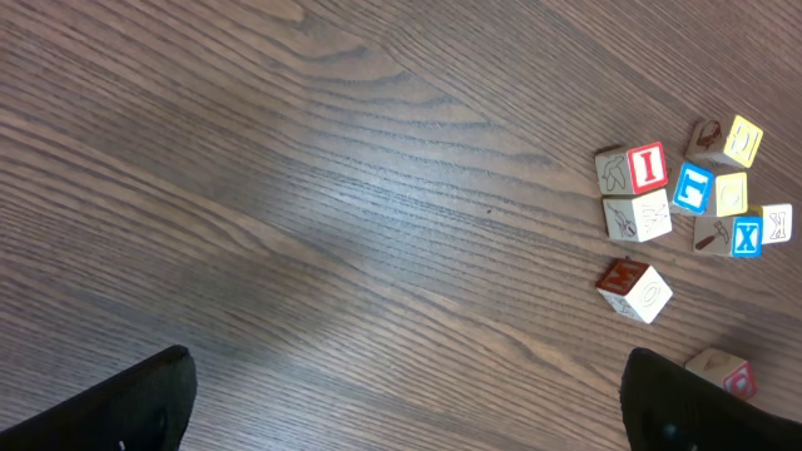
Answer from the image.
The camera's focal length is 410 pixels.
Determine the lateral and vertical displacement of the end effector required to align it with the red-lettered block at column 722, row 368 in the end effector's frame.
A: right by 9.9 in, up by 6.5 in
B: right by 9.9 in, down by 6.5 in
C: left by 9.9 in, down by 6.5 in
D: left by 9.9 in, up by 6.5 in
B

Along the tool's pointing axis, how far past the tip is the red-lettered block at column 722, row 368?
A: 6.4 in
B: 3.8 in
A

